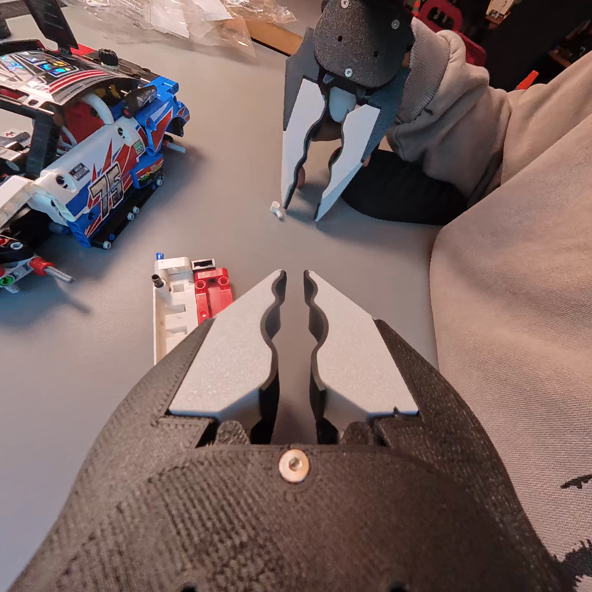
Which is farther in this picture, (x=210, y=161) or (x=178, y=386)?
(x=210, y=161)

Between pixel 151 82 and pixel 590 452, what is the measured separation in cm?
39.3

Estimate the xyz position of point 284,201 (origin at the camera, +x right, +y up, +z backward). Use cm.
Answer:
(-1.1, 9.2, -24.2)

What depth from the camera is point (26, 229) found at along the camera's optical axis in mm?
152

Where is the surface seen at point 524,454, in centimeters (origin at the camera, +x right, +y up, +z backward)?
(12.9, -8.9, -14.0)

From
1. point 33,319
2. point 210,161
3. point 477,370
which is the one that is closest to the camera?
point 33,319

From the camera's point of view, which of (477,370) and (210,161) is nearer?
(477,370)

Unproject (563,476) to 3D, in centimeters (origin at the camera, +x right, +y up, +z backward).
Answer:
(13.4, -9.0, -12.4)

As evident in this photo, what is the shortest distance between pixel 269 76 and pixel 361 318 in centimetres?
50.2

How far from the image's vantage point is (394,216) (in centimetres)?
29.0

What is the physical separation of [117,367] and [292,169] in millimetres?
204

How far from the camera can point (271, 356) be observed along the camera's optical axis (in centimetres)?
8.0

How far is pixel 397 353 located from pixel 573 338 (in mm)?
141

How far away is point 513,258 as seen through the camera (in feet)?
0.634

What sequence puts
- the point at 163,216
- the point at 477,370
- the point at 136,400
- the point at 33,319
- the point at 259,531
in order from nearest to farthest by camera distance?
the point at 259,531 < the point at 136,400 < the point at 33,319 < the point at 477,370 < the point at 163,216

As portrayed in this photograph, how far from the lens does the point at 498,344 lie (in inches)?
6.87

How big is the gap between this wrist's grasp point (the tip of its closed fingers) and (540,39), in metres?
1.220

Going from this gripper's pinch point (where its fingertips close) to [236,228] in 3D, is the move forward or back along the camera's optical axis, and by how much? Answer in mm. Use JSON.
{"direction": "forward", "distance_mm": 70}

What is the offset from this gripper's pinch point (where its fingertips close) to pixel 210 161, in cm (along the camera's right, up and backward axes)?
(-9.0, 12.8, -11.0)

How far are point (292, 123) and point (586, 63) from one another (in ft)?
0.900

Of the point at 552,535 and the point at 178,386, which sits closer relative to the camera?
the point at 178,386

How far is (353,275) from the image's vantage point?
23.3cm

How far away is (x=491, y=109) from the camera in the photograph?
26.6cm

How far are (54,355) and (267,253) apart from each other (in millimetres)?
153

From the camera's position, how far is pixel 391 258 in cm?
26.0

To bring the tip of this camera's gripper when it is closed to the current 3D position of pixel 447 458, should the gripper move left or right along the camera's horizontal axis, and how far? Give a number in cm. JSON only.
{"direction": "right", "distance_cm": 3.4}

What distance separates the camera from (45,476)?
0.370ft
